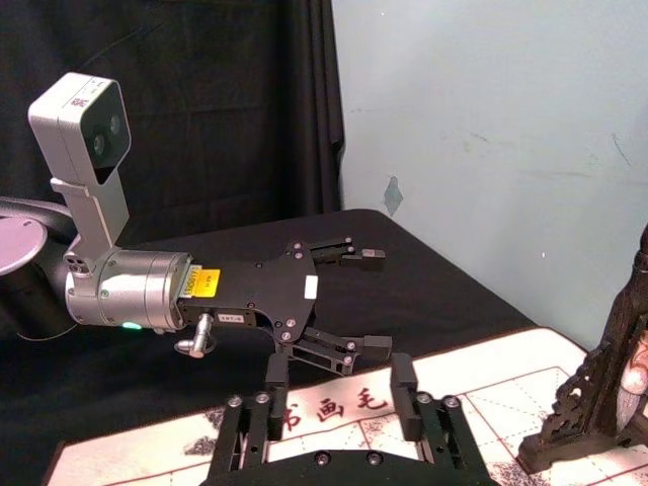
Q1. What's the range from the camera to the point at (532, 164), in inches? Roughly is fine.
A1. 17 inches

Q2. Need to know how much deeper the point at (470, 381) is than the point at (641, 389). (in inches) Roughly is fine.
A2. 6 inches

Q3. Estimate the camera's range to the point at (146, 284). (in inches) Roughly is fine.
A3. 11 inches

Q4. How far does the camera sit from the point at (284, 105), in inches? Roughly is fine.
A4. 35 inches

